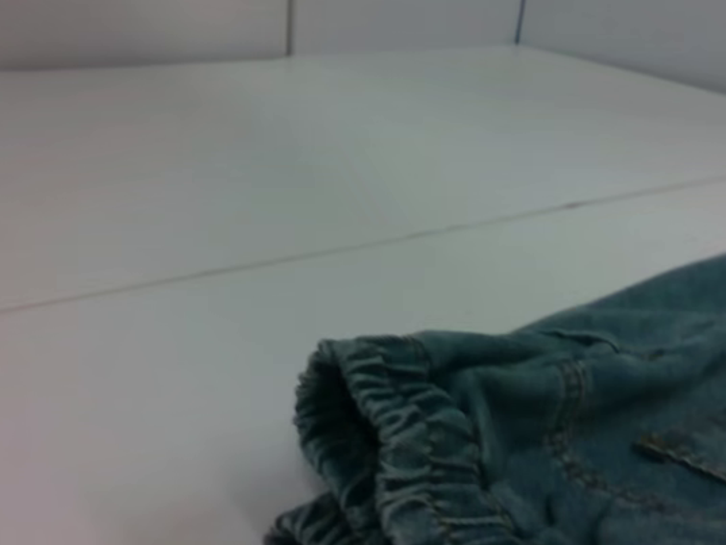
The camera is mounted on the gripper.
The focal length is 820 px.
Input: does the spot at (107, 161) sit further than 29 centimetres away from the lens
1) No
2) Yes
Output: 2
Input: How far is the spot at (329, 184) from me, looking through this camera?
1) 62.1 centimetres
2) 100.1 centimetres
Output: 1
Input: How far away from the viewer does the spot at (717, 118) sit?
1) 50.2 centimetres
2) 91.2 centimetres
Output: 2
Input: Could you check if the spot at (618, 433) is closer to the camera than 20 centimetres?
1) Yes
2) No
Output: 2
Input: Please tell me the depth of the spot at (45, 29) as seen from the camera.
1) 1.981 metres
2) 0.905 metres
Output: 2
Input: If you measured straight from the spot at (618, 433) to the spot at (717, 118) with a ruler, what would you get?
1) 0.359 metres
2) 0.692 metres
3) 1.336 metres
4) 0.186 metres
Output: 2
